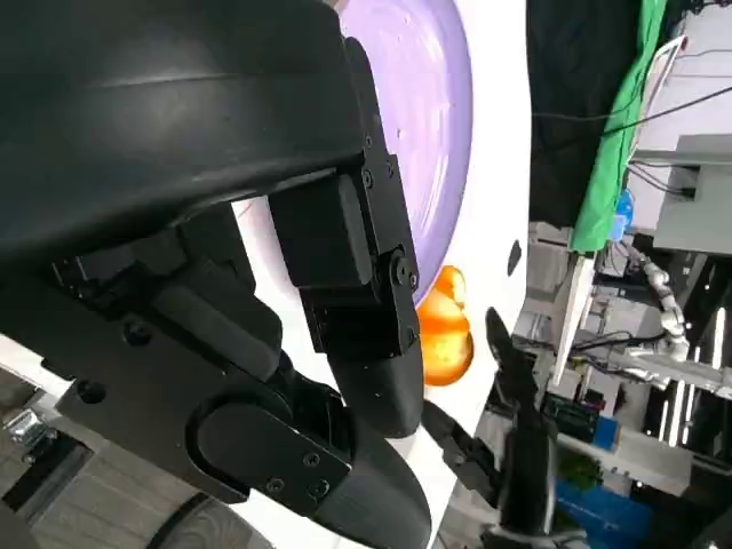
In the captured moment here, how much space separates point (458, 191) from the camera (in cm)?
30.0

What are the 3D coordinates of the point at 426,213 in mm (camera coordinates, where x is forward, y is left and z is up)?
(299, -36, 42)

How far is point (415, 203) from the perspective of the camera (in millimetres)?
290

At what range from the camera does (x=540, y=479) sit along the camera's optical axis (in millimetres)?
312

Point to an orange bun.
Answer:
(443, 336)

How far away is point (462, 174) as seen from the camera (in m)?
0.298

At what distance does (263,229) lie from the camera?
20.3 centimetres

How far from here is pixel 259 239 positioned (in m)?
0.203

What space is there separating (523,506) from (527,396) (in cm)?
7.7

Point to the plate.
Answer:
[429, 126]

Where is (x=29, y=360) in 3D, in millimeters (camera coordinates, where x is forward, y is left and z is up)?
(140, 108, -27)

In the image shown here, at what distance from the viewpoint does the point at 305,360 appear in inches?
10.28

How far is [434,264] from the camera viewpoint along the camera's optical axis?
0.295 meters
